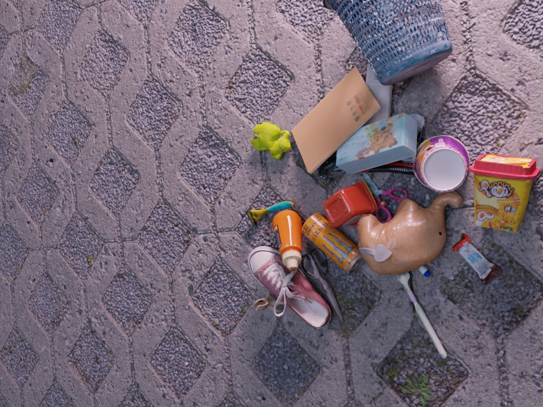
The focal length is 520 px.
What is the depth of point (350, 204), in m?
1.040
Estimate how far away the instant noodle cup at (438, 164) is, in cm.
98.0
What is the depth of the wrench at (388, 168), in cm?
109.2
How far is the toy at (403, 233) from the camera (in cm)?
103.1
